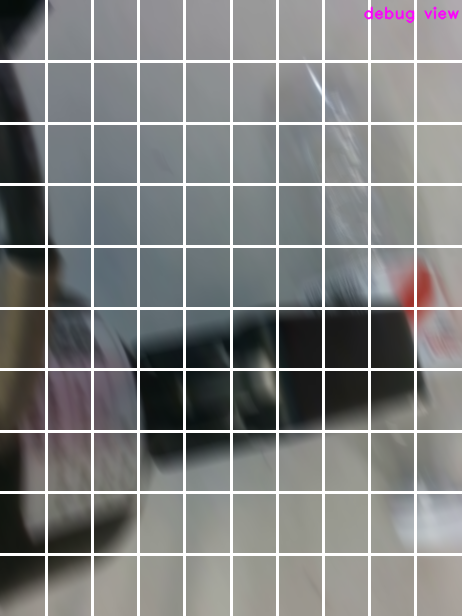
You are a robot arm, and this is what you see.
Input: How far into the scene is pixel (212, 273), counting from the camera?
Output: 15.6 inches
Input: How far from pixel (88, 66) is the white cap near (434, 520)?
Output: 17.1 inches
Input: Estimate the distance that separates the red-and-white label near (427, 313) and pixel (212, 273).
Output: 6.9 inches
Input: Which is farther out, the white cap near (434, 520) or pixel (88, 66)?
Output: pixel (88, 66)
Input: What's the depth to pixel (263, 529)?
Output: 14.2 inches
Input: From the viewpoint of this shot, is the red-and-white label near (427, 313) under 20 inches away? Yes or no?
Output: yes
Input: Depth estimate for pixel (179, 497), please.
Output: 16.0 inches
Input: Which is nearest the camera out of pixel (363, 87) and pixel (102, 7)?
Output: pixel (363, 87)
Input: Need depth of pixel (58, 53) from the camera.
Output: 20.9 inches
